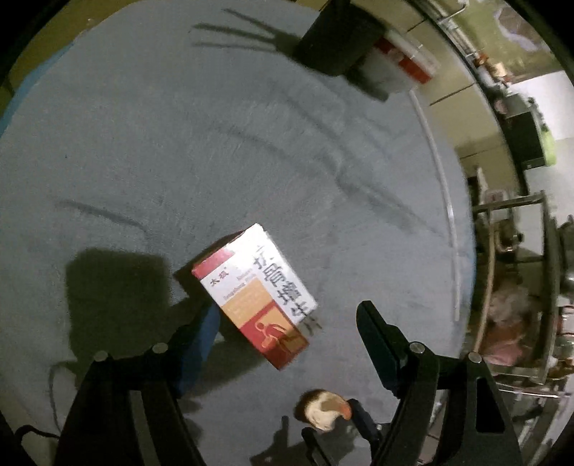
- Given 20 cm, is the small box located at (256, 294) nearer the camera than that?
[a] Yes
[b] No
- [a] Yes
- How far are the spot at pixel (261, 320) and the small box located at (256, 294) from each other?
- 1.5 cm.
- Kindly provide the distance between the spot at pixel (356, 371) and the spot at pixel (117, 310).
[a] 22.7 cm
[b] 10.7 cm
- [a] 22.7 cm
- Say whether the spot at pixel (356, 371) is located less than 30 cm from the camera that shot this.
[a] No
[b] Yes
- [b] Yes
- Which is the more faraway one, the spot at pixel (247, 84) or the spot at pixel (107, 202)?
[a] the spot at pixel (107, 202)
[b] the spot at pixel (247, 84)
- [b] the spot at pixel (247, 84)
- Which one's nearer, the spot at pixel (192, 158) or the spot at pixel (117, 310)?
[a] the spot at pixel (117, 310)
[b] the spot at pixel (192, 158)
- [a] the spot at pixel (117, 310)
